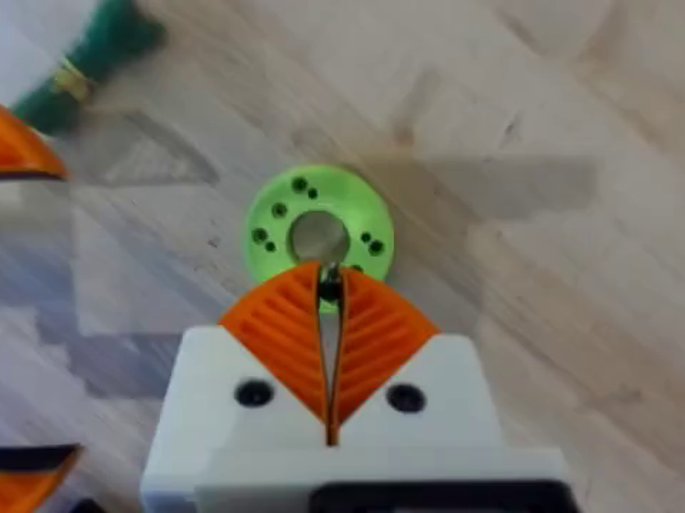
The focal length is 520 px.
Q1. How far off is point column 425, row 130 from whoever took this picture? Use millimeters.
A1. 323 mm.

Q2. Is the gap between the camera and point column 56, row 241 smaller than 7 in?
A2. Nope.

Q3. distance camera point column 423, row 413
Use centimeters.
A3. 11.5 cm.

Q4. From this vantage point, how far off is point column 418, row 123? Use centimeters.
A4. 32.2 cm.

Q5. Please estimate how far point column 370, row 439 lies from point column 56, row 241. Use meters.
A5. 0.304 m.

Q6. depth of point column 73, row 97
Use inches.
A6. 12.1 in.

